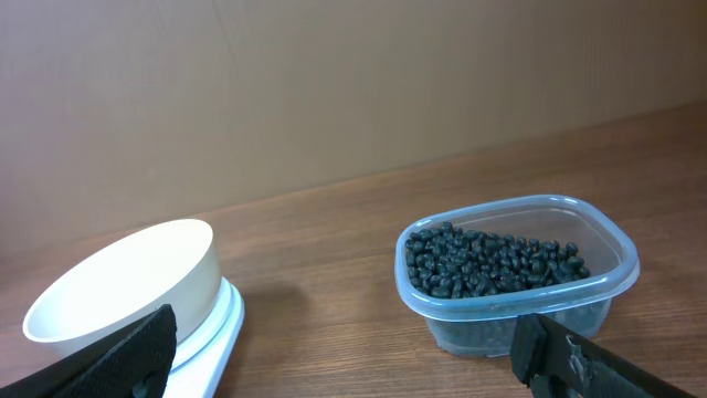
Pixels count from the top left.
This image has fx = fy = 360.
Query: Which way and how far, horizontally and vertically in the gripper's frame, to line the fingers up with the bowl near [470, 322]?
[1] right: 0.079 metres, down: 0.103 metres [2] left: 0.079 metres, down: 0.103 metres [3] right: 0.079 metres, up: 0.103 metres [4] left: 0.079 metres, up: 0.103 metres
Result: [1]
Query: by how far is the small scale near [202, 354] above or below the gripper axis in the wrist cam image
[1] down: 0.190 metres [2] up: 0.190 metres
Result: [1]
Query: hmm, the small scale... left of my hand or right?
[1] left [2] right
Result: [1]
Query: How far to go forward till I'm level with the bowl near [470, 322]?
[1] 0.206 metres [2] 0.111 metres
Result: [2]
